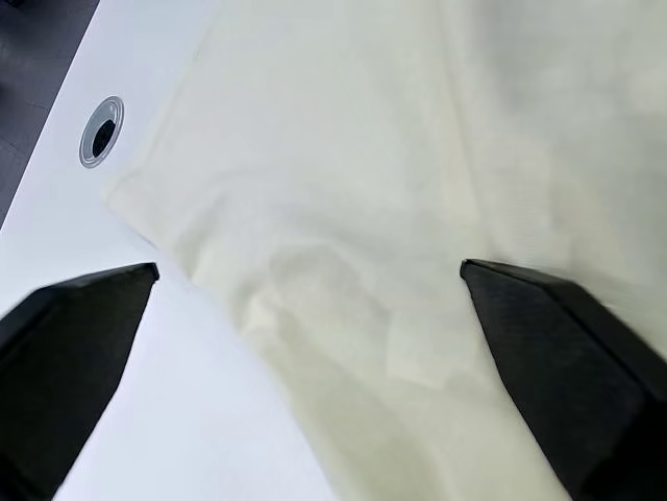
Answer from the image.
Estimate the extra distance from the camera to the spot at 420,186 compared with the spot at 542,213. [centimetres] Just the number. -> 2.1
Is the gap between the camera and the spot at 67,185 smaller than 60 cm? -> Yes
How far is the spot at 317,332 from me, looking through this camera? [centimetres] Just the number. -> 12.3
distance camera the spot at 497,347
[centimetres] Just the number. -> 8.0
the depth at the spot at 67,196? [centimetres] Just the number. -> 29.8
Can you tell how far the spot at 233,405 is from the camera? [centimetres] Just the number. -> 14.3
